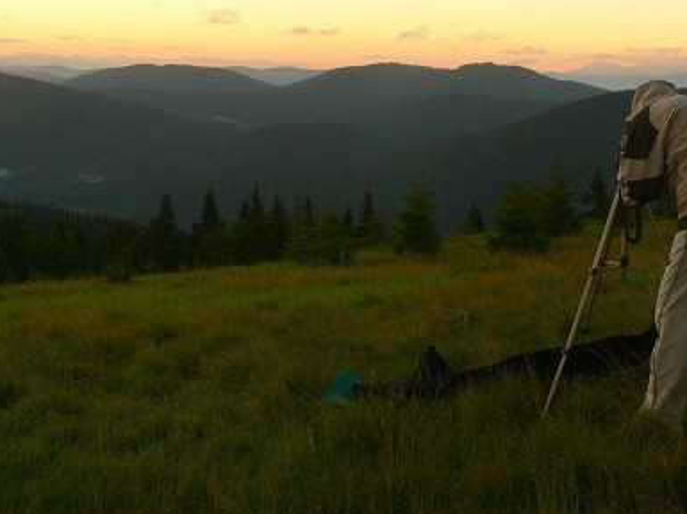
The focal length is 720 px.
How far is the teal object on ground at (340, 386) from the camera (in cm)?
595.1
